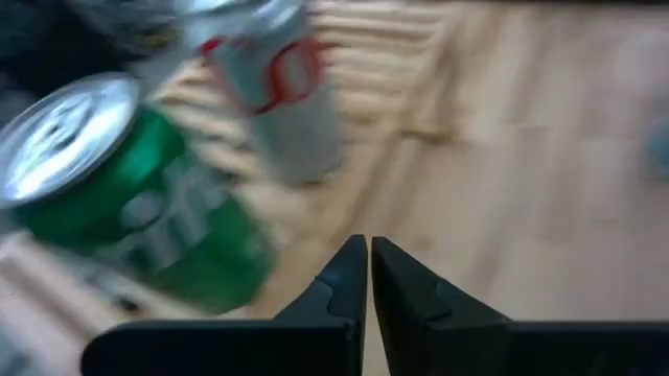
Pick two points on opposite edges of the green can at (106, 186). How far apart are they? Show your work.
Real span: about 12.5 cm
Opposite edges: (32, 105), (220, 311)
Apparent span = sqrt((220 - 32)^2 + (311 - 105)^2) = 279 px
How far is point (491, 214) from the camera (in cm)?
37.3
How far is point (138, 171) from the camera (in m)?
0.111
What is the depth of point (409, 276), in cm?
7.5
